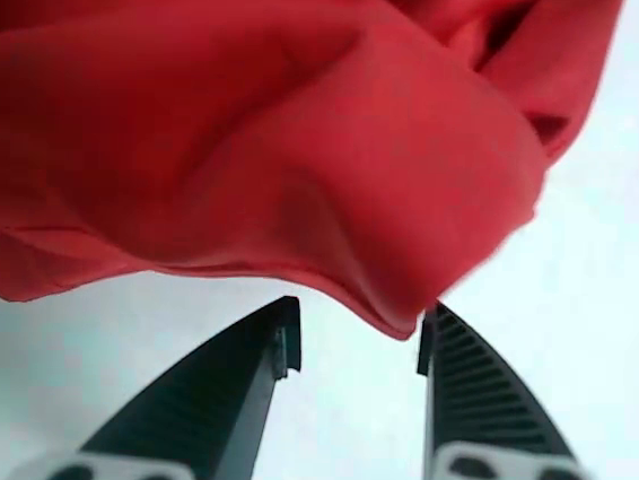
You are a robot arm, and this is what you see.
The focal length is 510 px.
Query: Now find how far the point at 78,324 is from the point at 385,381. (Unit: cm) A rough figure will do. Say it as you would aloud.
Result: twelve centimetres
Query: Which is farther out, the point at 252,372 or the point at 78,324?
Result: the point at 78,324
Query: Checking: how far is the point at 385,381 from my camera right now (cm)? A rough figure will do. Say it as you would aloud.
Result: nineteen centimetres
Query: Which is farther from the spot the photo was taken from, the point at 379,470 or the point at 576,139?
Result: the point at 379,470
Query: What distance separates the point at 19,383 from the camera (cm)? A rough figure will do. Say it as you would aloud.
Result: twenty-one centimetres
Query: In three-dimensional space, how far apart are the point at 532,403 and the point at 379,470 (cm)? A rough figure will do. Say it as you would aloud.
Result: fifteen centimetres
